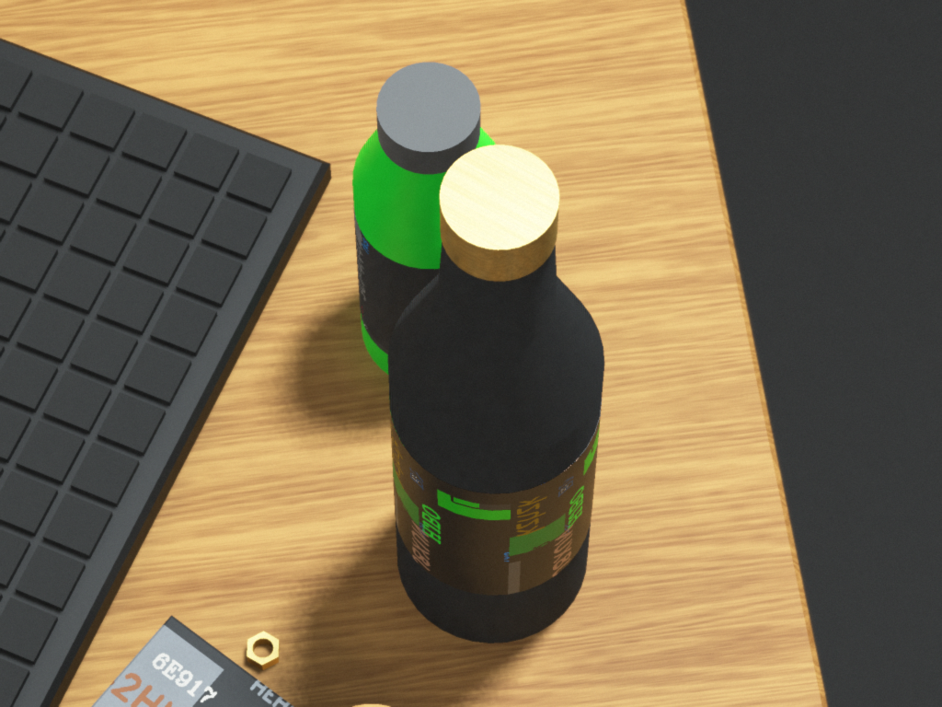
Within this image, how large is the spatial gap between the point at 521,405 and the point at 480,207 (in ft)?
0.255

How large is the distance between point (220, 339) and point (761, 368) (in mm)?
898

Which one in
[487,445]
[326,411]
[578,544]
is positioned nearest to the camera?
[487,445]

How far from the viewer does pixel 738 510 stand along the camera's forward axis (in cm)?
102.5

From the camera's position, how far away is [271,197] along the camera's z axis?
3.464 ft

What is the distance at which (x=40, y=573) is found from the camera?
0.997 metres

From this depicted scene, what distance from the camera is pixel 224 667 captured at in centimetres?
97.3

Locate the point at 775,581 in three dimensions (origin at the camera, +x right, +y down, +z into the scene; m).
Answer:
(0.096, 0.071, 1.015)

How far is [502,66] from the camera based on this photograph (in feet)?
3.601

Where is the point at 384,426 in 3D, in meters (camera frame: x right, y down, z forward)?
(-0.028, 0.023, 1.038)

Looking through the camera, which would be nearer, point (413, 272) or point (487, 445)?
point (487, 445)

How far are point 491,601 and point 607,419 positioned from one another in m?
0.092

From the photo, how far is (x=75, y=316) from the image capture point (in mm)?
1036

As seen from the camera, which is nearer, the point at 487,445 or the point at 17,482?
the point at 487,445

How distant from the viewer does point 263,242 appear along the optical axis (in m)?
1.052

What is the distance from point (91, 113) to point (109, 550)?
155mm

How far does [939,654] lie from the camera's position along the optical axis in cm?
182.0

